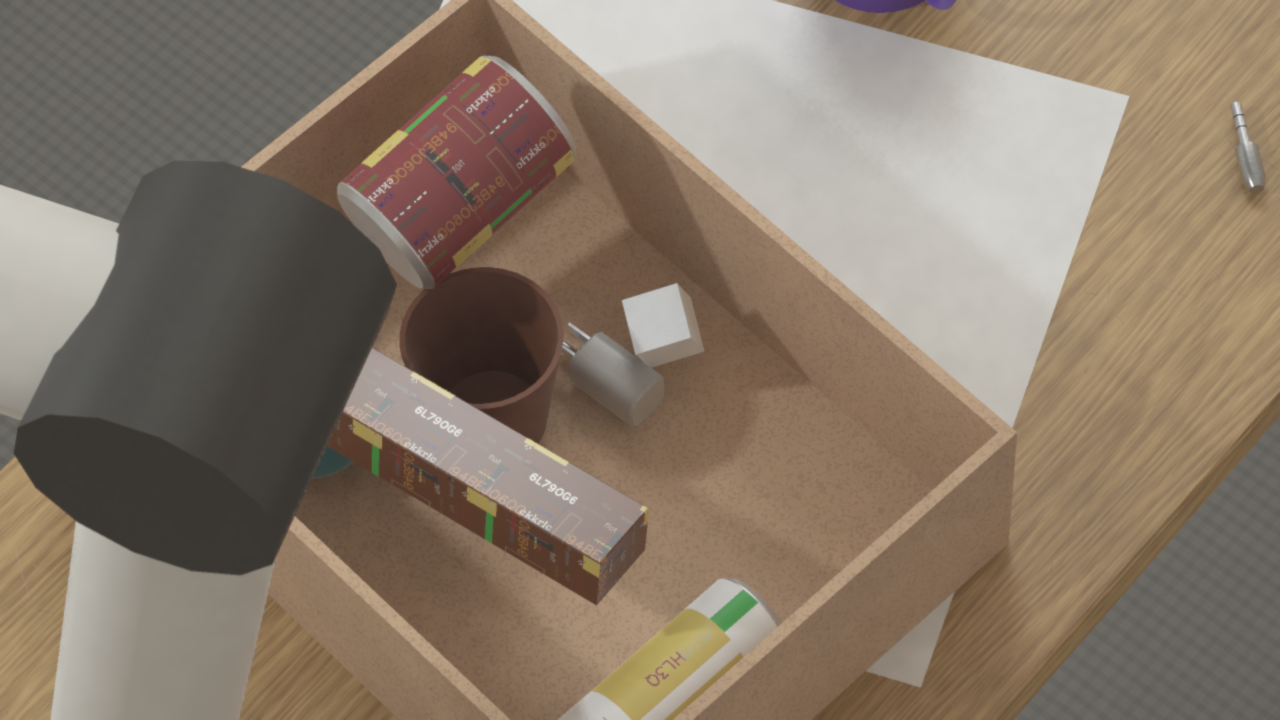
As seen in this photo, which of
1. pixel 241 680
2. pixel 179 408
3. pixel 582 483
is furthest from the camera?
pixel 582 483

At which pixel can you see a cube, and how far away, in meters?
(663, 325), 2.420 meters

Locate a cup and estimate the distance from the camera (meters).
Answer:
[488,344], 2.453 meters

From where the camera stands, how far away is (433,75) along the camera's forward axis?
2482 millimetres

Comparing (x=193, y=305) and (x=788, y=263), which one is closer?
(x=193, y=305)

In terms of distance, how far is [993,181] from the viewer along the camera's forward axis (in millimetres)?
2529

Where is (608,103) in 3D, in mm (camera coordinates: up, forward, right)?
(137, 2426, -17)

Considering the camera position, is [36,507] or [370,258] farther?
[36,507]

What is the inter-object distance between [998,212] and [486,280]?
0.302 meters

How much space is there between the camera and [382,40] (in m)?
3.720

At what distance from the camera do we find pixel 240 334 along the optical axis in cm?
165.6

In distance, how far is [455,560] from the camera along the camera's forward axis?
2417 millimetres

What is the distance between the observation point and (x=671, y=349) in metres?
2.426

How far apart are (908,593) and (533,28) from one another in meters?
0.370

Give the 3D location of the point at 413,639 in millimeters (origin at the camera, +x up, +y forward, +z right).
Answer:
(-139, 2263, -113)

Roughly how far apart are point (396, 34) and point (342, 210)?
48.47 inches

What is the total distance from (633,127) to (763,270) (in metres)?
0.103

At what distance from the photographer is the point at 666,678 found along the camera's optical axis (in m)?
2.319

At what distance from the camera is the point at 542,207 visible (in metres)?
2.526
